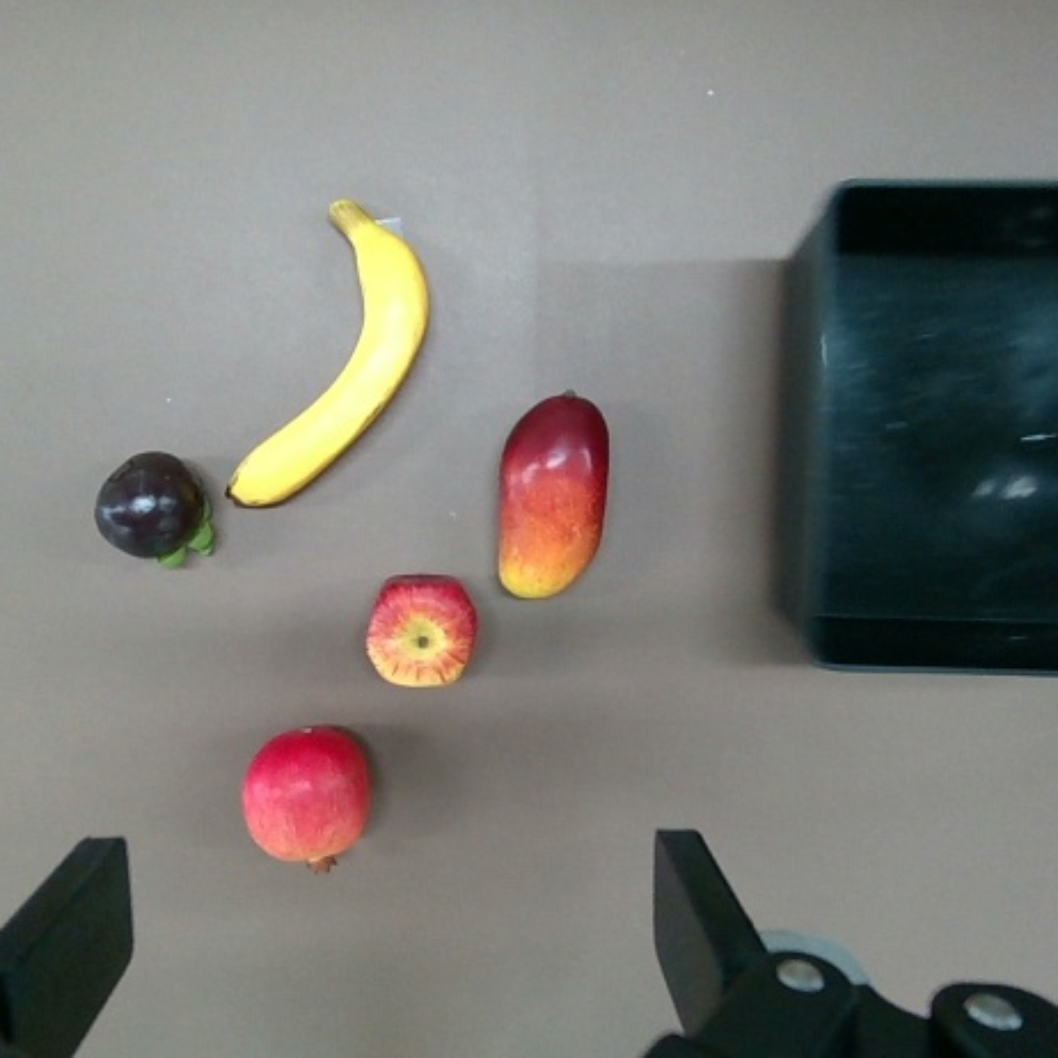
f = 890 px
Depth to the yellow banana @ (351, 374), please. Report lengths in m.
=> 0.517 m
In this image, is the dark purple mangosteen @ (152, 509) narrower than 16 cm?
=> yep
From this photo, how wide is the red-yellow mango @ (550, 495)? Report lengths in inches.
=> 2.4 in
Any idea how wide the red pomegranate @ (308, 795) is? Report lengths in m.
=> 0.076 m
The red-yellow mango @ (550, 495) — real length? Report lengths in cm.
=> 11.4 cm
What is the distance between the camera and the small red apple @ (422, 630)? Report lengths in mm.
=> 503 mm
